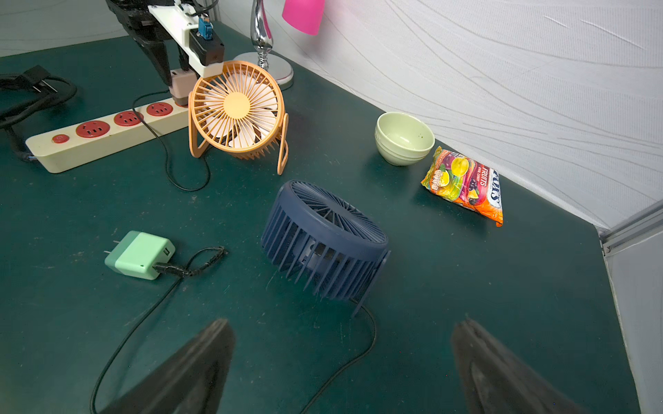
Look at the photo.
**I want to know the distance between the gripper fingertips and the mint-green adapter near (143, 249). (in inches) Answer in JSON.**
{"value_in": 10.9}

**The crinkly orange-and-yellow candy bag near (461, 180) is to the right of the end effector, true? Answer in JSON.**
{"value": true}

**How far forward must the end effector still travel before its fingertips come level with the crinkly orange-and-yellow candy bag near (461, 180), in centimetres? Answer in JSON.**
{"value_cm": 34.4}

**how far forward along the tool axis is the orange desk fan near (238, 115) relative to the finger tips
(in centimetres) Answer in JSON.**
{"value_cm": 30.9}

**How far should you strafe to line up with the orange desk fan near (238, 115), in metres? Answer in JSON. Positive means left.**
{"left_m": 0.158}

